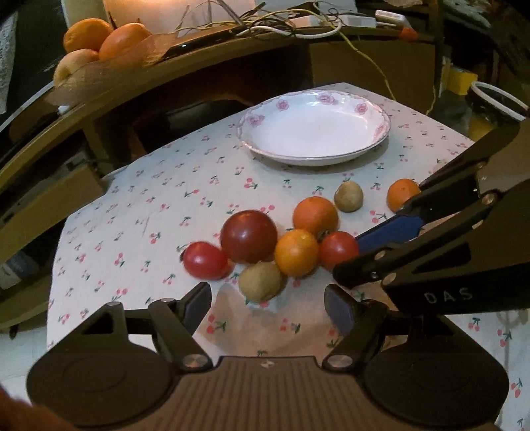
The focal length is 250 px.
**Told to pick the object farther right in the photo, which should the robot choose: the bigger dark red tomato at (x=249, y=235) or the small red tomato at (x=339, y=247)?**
The small red tomato.

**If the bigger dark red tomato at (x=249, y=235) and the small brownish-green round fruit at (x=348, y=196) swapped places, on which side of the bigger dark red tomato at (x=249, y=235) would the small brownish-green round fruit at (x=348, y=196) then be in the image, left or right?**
Left.

